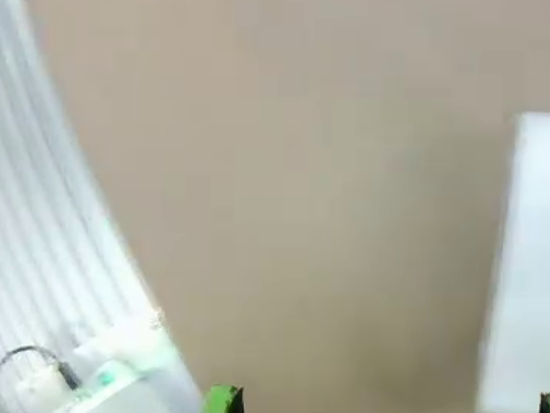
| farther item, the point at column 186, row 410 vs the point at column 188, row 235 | point at column 186, row 410 |
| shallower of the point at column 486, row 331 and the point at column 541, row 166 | point at column 541, row 166 |
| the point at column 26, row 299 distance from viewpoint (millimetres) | 570 |
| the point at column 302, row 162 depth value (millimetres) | 297 |
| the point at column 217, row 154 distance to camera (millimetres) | 315 |
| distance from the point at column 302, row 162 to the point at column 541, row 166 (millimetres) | 135 |
